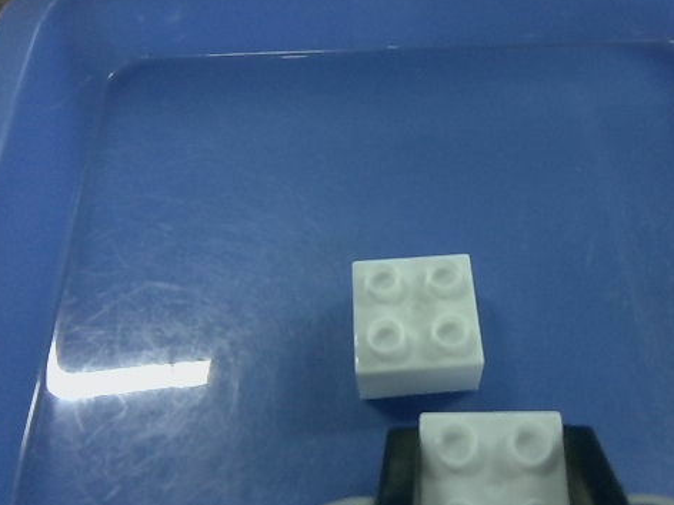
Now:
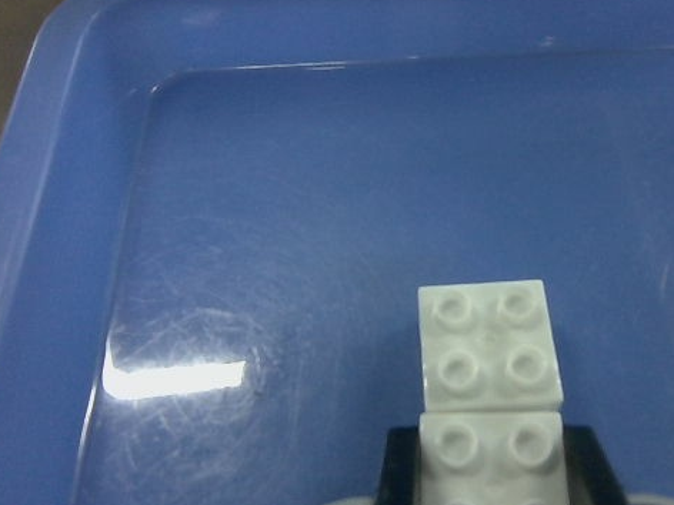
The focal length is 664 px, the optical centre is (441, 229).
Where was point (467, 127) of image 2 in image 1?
[412, 115]
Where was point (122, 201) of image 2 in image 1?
[76, 181]
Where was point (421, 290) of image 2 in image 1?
[355, 264]
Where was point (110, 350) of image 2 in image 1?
[62, 320]
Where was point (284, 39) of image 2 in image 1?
[238, 28]
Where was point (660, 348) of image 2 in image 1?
[583, 320]
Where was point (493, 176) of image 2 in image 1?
[434, 160]
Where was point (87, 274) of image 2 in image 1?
[41, 249]
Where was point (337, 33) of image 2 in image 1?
[289, 24]
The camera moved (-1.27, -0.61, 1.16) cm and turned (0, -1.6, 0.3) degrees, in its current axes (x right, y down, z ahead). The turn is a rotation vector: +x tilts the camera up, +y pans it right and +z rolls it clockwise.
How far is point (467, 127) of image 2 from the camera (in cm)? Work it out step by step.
Same point in image 1: (412, 115)
Lens distortion: small
Without the rotation = (412, 115) rotated by (0, 1.6, -0.3) degrees = (430, 115)
Parallax in x = 430 - 467 = -37 px
Pixels from centre = 430 - 441 = -11 px
Depth = (focal length * move right - pixels from centre * move ahead) / parallax = (664 * (-1.27) - (-11) * 1.16) / (-37) = (-843.28 - (-12.76)) / (-37) = -830.52 / (-37) = 22.4 cm
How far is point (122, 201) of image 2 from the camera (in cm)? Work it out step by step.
Same point in image 1: (76, 181)
Lens distortion: small
Without the rotation = (76, 181) rotated by (0, 1.6, -0.3) degrees = (100, 184)
Parallax in x = 100 - 122 = -22 px
Pixels from centre = 100 - 441 = -341 px
Depth = (focal length * move right - pixels from centre * move ahead) / parallax = (664 * (-1.27) - (-341) * 1.16) / (-22) = (-843.28 - (-395.56)) / (-22) = -447.72 / (-22) = 20.4 cm
